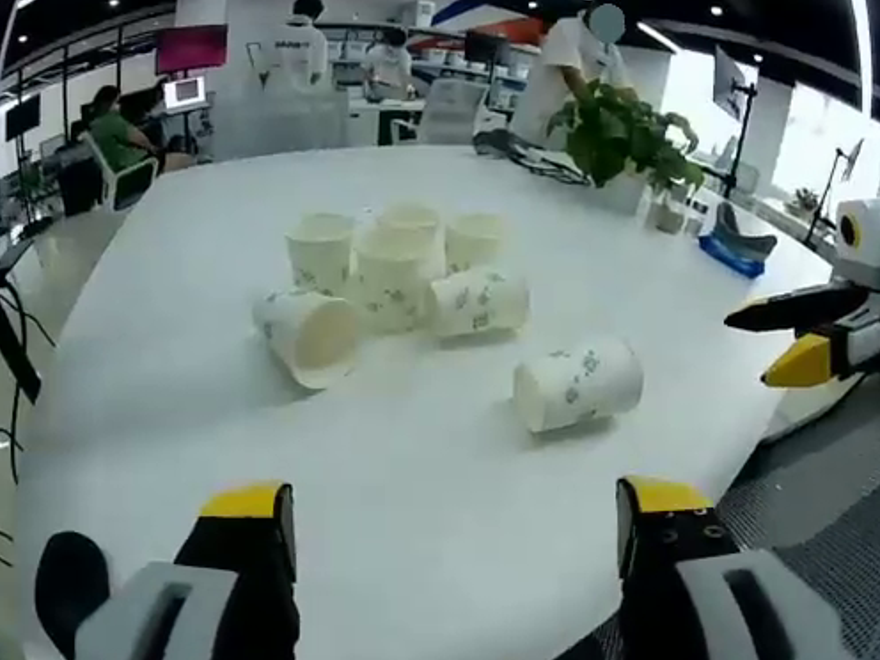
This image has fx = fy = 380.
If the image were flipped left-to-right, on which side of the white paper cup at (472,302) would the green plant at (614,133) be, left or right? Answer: left
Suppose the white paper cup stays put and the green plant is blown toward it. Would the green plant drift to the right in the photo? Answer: no
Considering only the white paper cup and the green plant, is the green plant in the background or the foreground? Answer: the background
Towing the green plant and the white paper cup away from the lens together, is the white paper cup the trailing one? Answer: yes
